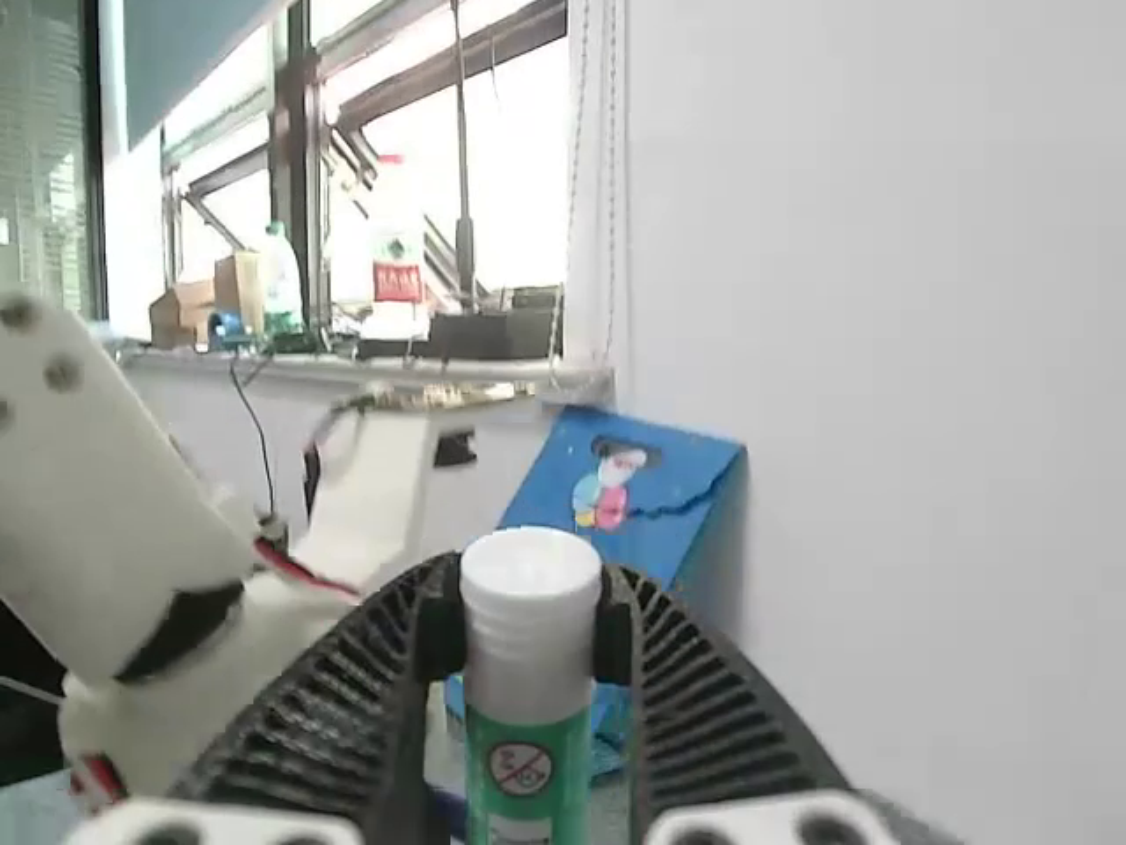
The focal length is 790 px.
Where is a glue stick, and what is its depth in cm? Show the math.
Position in the image: (530, 580)
Endpoints: (465, 685), (592, 685)
Size in pixels = 592 − 465 = 127 px
Physical size ≈ 1.9 cm
Depth = focal length × physical size / size in pixels = 790 × 1.9 / 127 = 11.8 cm
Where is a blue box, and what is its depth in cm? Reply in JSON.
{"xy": [636, 484], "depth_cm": 58.5}
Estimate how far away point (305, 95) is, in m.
1.502
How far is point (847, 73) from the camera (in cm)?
49.3
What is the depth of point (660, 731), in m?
0.090
